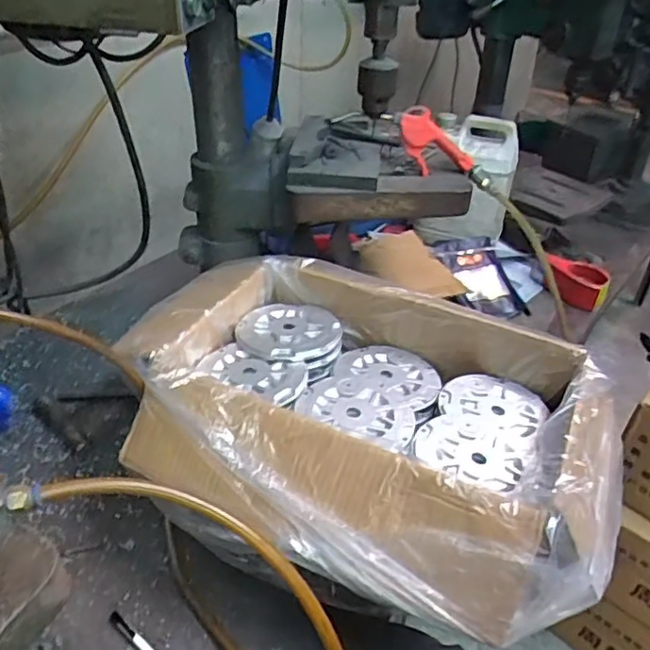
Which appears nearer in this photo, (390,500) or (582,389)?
(390,500)

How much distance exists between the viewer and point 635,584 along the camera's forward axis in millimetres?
1088

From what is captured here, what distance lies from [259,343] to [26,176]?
0.792 meters

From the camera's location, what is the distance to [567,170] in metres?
1.726

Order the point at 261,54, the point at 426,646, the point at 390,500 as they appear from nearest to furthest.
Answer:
1. the point at 390,500
2. the point at 426,646
3. the point at 261,54

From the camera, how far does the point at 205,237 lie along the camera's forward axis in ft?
3.236

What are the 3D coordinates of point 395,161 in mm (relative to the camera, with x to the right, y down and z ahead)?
(102, -236, 884)

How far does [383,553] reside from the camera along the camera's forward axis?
22.00 inches

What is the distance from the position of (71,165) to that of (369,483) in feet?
3.053

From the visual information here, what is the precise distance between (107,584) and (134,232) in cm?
91.8

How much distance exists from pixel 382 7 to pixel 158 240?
925 mm

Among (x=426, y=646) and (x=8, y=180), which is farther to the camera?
(x=8, y=180)

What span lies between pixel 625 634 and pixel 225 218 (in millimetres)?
1057

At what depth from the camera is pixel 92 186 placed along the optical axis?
126.4cm

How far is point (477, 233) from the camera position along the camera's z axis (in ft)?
4.006

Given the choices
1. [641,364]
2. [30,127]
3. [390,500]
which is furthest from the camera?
[641,364]

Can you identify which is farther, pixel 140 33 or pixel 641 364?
pixel 641 364

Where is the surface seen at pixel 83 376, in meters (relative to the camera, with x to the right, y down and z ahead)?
(-0.378, 0.081, 0.963)

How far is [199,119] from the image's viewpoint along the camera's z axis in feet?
2.867

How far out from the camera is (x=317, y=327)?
31.86 inches

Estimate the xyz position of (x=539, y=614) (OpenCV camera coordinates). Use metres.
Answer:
(0.185, 0.250, 0.530)

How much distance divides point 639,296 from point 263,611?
1937 millimetres

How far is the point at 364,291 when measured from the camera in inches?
32.08
